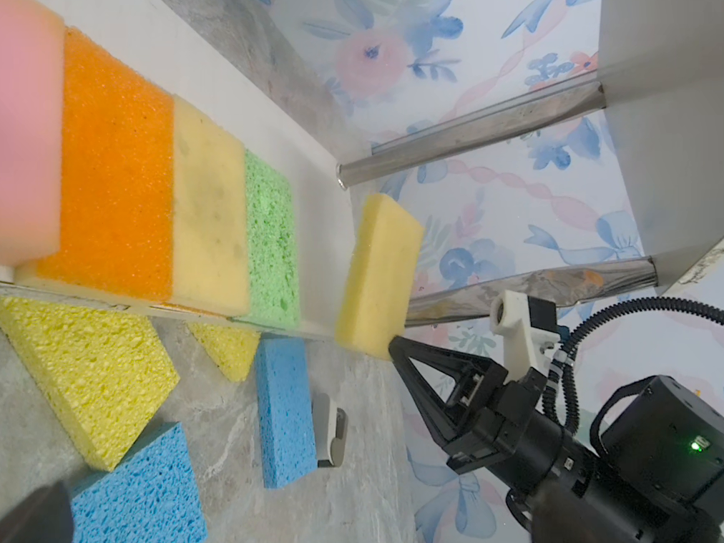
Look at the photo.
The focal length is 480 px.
Check whether the distance from the camera to the small grey clip located at (x=331, y=430) is below 60 cm. -> Yes
Check whether the distance from the camera to the spot at (x=547, y=158) is below 100 cm. -> Yes
Check whether the distance from the camera to the spot at (x=77, y=353) is below 37 cm. -> Yes
Check whether the distance from the camera to the spot at (x=468, y=262) is below 39 cm. -> No
Check whether the distance from the camera to the spot at (x=203, y=1) is below 69 cm. -> Yes
Check whether the distance from the camera to the spot at (x=587, y=385) is below 50 cm. -> No
